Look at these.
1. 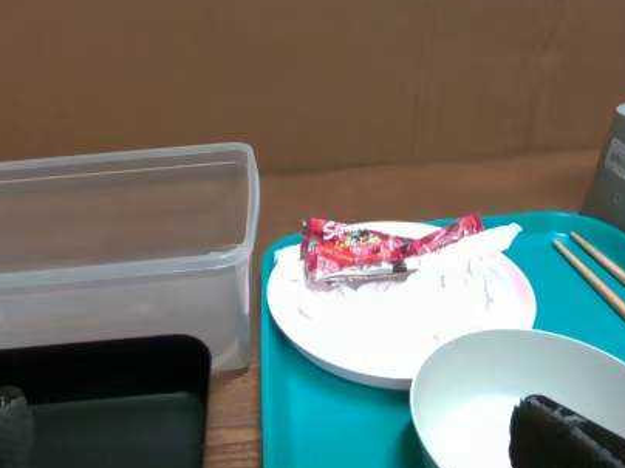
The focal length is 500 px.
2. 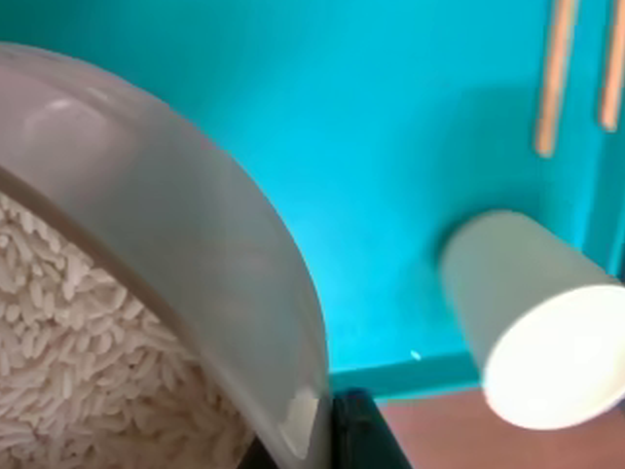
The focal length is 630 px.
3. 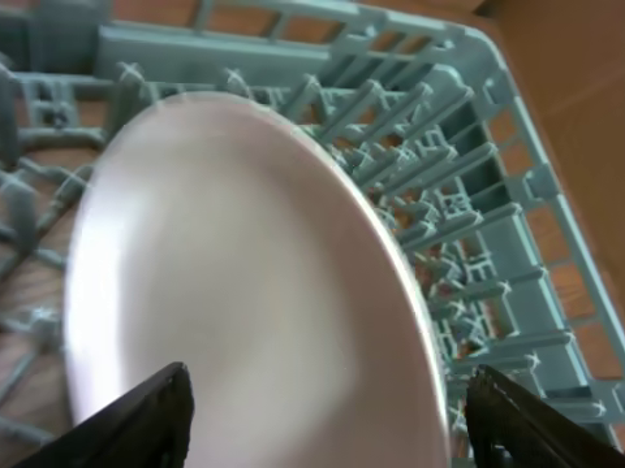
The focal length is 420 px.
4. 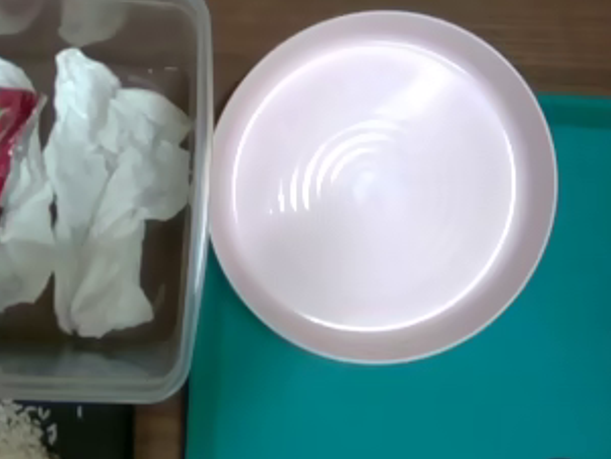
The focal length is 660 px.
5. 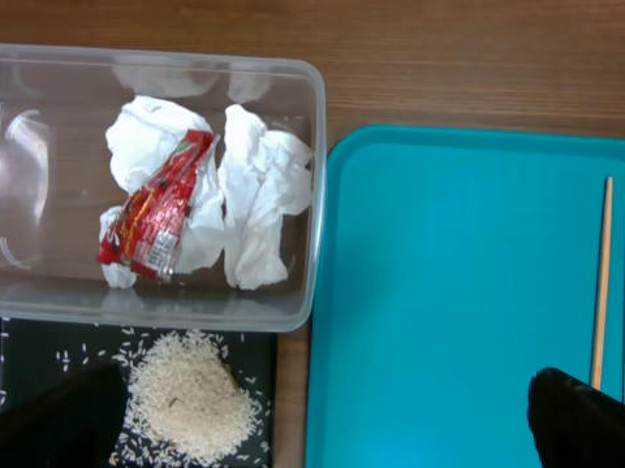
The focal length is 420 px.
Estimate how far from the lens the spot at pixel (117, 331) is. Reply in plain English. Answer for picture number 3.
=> Its depth is about 7.0 inches.
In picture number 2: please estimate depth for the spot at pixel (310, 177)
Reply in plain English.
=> Looks like 11.6 inches.
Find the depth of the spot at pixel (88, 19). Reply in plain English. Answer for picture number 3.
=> Close to 9.1 inches.
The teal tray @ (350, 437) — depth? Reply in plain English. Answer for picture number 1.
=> The camera is 11.2 inches from the teal tray @ (350, 437).
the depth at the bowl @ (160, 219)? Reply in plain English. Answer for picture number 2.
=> Depth: 2.9 inches.
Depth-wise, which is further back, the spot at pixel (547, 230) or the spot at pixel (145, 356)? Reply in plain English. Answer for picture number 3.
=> The spot at pixel (547, 230) is further away.
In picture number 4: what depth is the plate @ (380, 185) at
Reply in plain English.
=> 15.1 inches from the camera.
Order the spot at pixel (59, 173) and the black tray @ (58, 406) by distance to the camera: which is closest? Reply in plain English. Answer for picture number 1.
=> The black tray @ (58, 406) is nearer the lens.
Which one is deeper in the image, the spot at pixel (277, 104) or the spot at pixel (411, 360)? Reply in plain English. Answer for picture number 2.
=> I'd go with the spot at pixel (411, 360).
